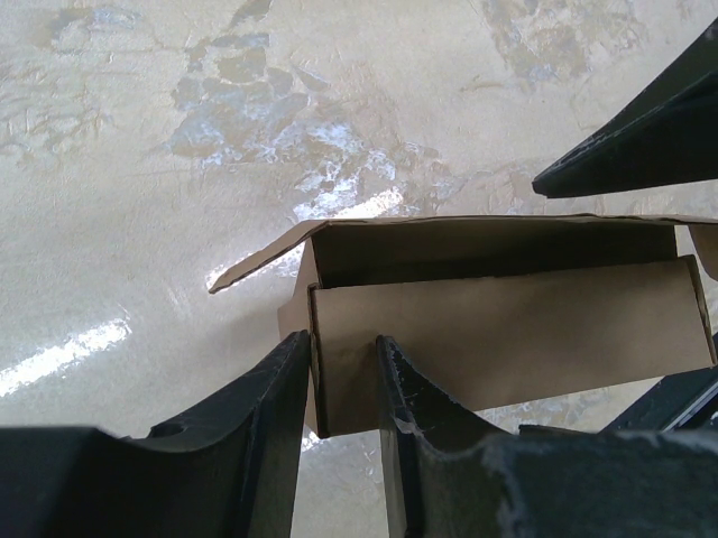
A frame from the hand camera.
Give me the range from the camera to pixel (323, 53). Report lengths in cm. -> roughly 26.3 cm
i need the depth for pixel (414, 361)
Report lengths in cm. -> roughly 15.5 cm
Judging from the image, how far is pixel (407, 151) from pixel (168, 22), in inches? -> roughly 6.0 in
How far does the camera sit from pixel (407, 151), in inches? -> roughly 10.6 in
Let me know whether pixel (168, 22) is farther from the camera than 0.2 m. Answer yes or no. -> yes
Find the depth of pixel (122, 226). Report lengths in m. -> roughly 0.217 m
